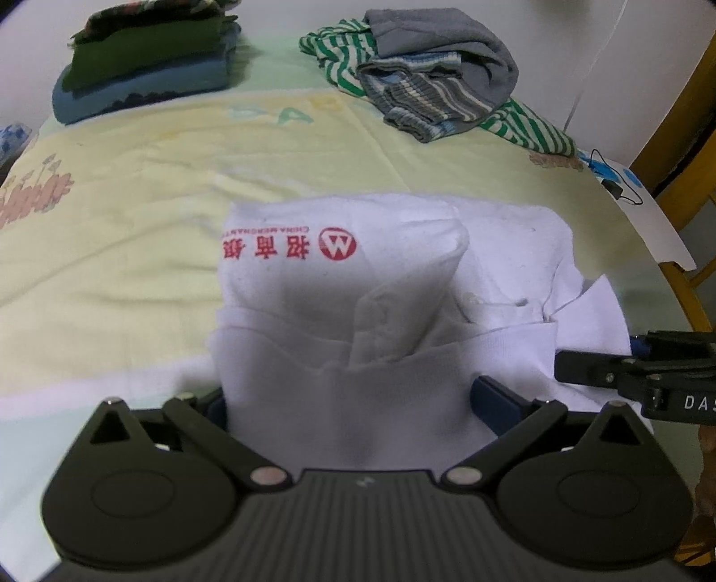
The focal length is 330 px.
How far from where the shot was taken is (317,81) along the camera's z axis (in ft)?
1.14

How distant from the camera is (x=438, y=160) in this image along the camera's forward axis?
0.29 metres

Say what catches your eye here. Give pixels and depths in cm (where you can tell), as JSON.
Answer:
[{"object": "red logo", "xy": [338, 244], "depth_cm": 16.5}, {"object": "pale yellow bedsheet", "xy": [134, 215], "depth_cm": 18.5}, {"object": "cable", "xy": [612, 189]}, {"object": "white shirt", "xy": [403, 251], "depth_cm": 16.7}]

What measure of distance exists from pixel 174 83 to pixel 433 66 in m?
0.30

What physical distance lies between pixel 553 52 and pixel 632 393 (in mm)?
800

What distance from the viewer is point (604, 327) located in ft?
0.57

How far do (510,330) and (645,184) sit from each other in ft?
5.07

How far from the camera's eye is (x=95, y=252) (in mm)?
162

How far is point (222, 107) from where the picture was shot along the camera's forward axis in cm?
27.7

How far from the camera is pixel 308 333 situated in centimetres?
14.5

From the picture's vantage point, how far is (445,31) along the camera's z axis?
0.32 m

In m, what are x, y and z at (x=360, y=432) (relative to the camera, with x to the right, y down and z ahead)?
(-0.004, 0.053, 0.124)

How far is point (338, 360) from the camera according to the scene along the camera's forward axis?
5.56 inches

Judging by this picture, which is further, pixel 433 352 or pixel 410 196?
pixel 410 196

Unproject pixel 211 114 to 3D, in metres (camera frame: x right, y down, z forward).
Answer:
(-0.156, -0.182, 0.267)

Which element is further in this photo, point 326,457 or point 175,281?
point 175,281

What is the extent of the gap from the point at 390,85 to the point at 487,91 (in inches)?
5.45

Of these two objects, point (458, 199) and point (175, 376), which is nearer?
point (175, 376)
